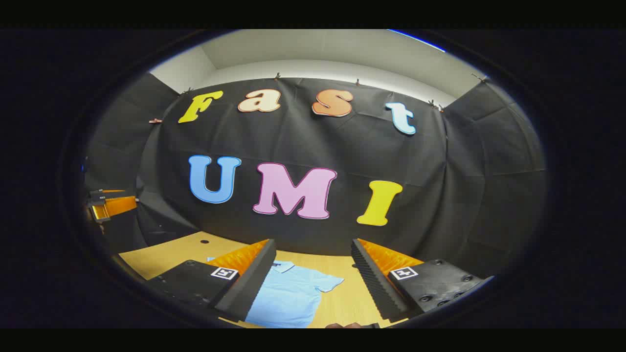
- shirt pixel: (291,293)
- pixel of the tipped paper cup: Not in this picture.
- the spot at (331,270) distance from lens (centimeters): 63.9
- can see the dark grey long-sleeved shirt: No.
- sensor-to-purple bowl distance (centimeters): Purple bowl not found.
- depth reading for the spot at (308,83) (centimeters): 54.7
